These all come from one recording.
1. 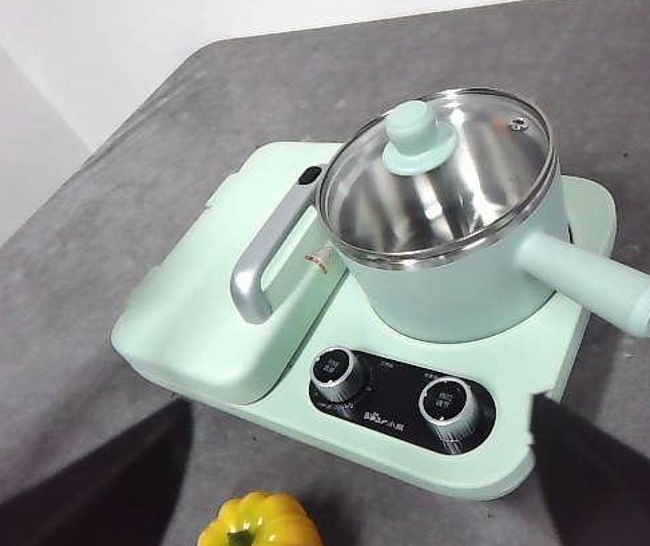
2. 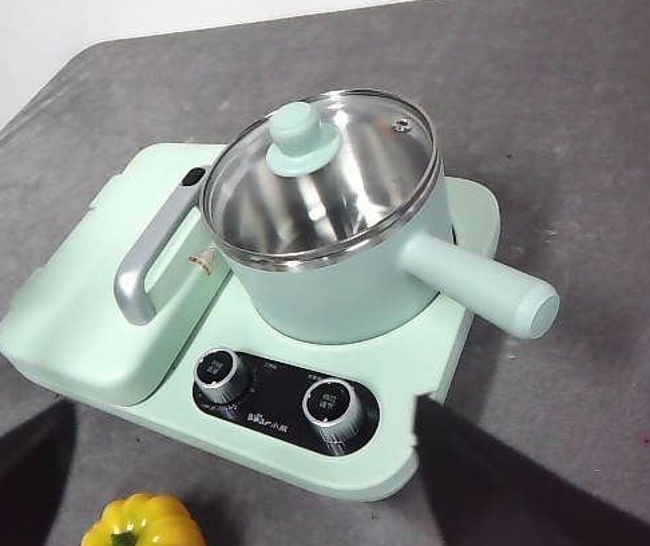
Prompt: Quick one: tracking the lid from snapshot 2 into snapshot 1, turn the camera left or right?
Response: right

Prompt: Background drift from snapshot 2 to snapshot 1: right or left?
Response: right

